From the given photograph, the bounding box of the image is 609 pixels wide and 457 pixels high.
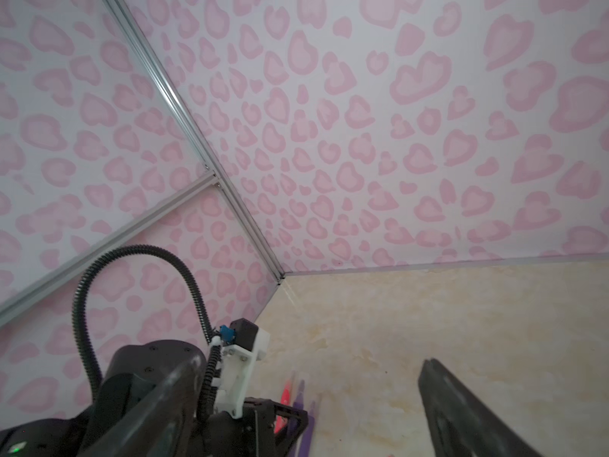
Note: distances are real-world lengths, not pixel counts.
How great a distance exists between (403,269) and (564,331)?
30.3cm

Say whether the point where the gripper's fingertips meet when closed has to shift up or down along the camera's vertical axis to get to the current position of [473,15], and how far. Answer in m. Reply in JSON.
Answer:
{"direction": "up", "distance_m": 0.350}

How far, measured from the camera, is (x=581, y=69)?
0.355 metres

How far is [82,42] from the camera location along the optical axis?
60.5 centimetres

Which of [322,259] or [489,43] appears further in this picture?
[322,259]

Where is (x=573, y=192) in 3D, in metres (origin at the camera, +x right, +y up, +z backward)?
(0.454, 0.057, -0.426)

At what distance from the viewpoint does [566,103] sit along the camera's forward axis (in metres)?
0.379

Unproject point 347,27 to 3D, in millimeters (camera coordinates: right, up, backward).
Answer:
(78, 343, -466)

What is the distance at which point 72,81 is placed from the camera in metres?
0.581

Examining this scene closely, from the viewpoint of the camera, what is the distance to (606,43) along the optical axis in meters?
0.334

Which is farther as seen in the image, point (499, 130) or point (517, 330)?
point (499, 130)

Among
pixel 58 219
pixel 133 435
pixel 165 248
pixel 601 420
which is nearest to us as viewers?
pixel 133 435

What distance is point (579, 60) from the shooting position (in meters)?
0.351

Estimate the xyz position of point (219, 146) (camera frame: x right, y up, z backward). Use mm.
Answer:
(-257, 232, -772)

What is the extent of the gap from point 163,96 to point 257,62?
321 mm

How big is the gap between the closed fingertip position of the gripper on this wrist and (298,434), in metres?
0.274

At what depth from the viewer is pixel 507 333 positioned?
1.320 feet

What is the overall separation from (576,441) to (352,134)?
1.774 ft

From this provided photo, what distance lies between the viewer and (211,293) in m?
0.765

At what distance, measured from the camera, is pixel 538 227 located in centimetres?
47.8

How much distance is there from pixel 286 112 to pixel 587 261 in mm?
643

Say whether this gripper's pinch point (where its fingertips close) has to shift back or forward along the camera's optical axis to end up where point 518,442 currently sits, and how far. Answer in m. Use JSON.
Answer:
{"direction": "back", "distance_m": 0.036}

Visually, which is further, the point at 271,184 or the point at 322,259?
the point at 322,259

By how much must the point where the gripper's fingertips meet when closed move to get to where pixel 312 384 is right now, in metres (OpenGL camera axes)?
(0.015, -0.236, -0.406)

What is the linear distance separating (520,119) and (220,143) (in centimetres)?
69.9

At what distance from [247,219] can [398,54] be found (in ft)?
1.984

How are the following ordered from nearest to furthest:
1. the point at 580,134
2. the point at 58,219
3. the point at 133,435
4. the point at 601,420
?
1. the point at 133,435
2. the point at 601,420
3. the point at 580,134
4. the point at 58,219
